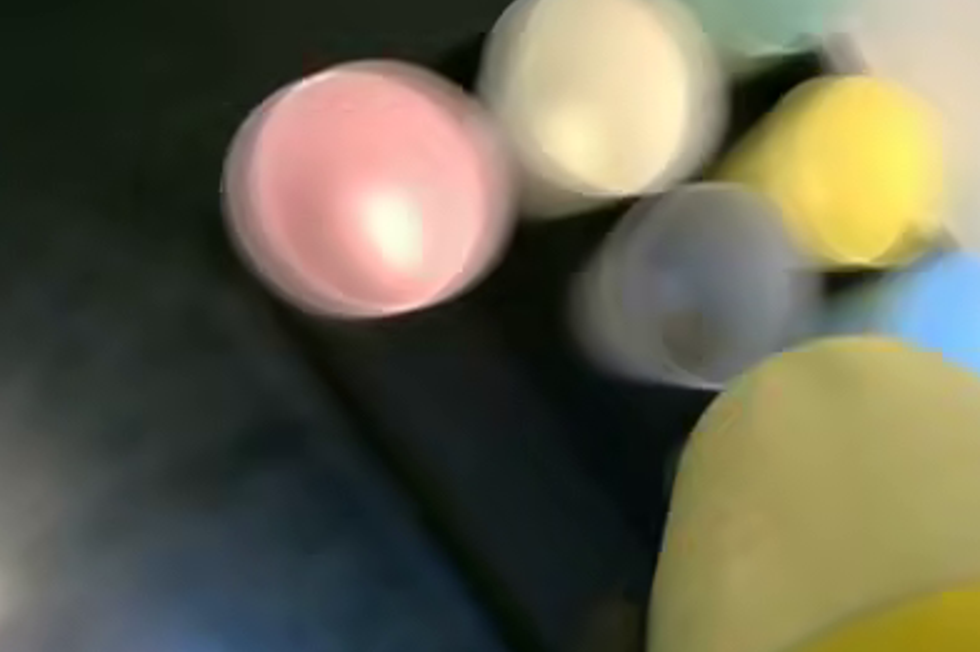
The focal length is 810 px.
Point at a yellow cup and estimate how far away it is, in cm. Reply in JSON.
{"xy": [841, 156], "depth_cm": 33.0}
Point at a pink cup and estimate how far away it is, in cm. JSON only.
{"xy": [363, 176], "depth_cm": 26.0}
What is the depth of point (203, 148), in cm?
31.4
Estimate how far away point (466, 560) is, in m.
0.346
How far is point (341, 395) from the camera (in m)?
0.330
